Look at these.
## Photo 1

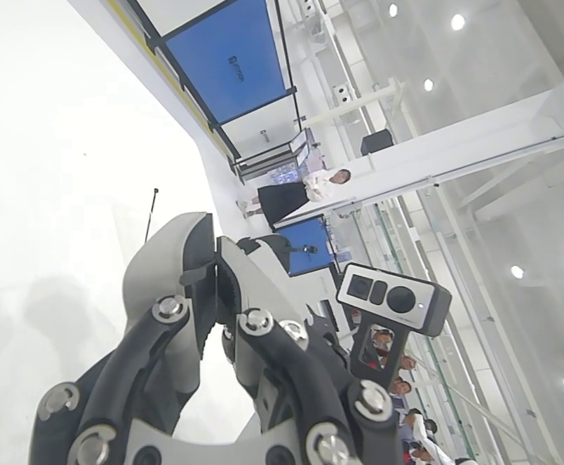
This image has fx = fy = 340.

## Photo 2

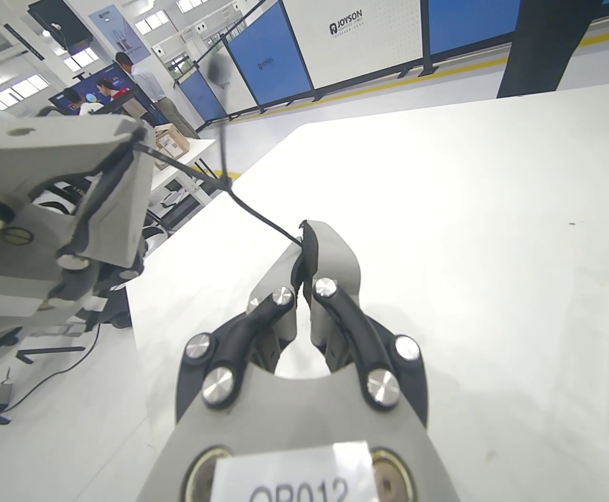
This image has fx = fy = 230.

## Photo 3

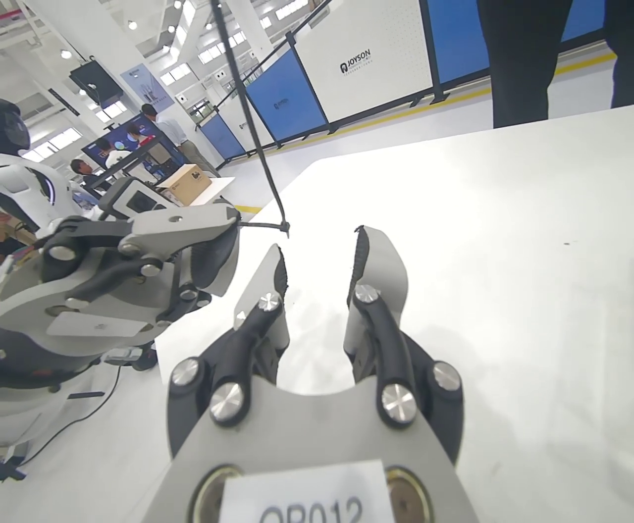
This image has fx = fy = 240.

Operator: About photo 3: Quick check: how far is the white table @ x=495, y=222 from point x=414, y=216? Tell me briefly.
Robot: Close to 0.09 m.
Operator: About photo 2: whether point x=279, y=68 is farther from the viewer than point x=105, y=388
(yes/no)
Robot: yes
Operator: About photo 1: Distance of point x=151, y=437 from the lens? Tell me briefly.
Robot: Point x=151, y=437 sits about 0.06 m away.
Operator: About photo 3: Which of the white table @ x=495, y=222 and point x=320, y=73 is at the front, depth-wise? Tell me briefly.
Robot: The white table @ x=495, y=222 is in front.
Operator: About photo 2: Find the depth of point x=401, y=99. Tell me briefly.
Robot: Its depth is about 1.74 m.
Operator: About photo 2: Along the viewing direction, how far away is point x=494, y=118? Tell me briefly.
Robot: It's about 0.29 m away.
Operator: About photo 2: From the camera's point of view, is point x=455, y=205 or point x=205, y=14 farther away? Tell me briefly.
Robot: That's point x=205, y=14.
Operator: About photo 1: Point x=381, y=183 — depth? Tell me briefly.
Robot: The camera is 2.74 m from point x=381, y=183.
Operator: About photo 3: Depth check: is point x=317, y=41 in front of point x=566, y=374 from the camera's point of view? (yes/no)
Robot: no
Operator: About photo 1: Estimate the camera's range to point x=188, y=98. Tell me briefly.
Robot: Maybe 2.72 m.
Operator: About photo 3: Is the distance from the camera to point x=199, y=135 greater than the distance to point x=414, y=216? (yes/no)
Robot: yes
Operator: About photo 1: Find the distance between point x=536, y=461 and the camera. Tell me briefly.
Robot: I'd say 3.90 m.
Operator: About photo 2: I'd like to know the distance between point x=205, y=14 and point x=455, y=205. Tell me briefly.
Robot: Straight line: 5.65 m.
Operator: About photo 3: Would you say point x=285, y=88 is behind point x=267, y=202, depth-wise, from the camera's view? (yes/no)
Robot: yes
